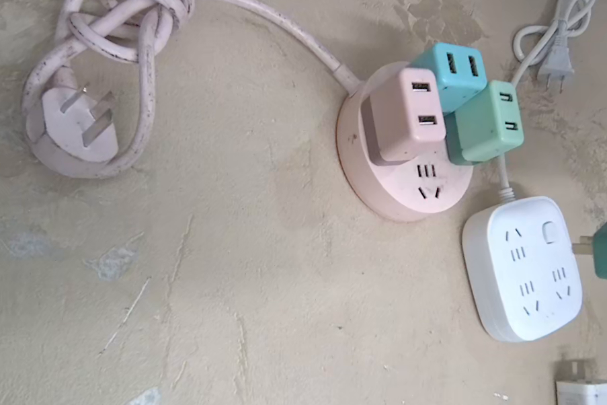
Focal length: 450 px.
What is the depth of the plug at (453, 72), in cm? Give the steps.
Actual span ≈ 3.8 cm
Opposite edges: (433, 44), (472, 97)
Apparent span = sqrt((472 - 433)^2 + (97 - 44)^2) = 66 px
Depth = focal length * actual span / apparent span = 450 * 3.8 / 66 = 25.9 cm
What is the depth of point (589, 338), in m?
0.418
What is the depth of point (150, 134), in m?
0.247
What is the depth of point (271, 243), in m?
0.273
